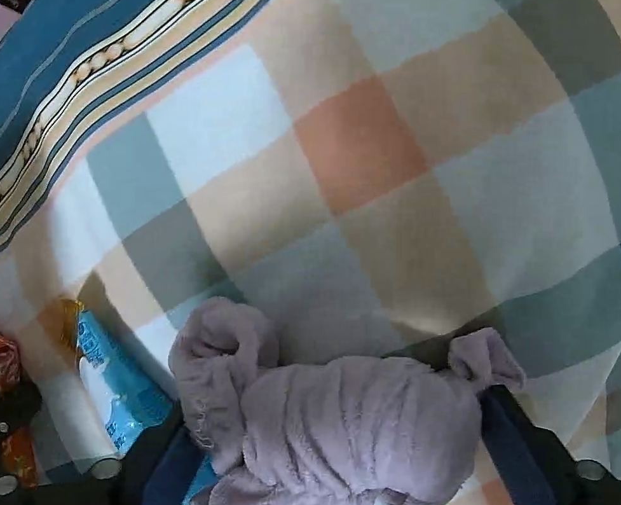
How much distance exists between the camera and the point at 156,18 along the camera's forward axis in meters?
0.12

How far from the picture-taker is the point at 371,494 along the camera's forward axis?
3.45 inches

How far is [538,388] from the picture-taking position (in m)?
0.10

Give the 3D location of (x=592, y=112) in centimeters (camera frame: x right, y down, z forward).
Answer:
(7.4, -3.9, 8.0)

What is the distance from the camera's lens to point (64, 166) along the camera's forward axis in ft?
0.44

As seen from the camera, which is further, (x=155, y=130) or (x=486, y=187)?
(x=155, y=130)

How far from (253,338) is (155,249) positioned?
5.1 cm

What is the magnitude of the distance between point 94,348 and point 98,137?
7.7 centimetres

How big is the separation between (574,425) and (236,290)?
4.74 inches

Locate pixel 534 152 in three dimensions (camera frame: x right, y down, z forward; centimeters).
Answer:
(5.7, -2.7, 8.7)

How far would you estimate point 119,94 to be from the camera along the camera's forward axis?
0.12 m

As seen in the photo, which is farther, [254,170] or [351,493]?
[254,170]

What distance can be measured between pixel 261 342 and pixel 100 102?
0.11 meters

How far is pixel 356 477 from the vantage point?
0.08 m

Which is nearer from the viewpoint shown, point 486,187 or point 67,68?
point 486,187

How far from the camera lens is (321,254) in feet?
0.36

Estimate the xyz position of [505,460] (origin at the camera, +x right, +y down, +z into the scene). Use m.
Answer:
(0.047, 0.051, 0.078)

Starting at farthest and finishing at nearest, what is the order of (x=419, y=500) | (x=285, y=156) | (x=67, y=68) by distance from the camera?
(x=67, y=68) → (x=285, y=156) → (x=419, y=500)

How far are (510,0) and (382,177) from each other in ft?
0.21

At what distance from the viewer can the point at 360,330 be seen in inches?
4.24

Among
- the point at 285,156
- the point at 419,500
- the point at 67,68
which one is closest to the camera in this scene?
the point at 419,500

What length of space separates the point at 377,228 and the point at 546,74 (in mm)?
64

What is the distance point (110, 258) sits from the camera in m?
0.13
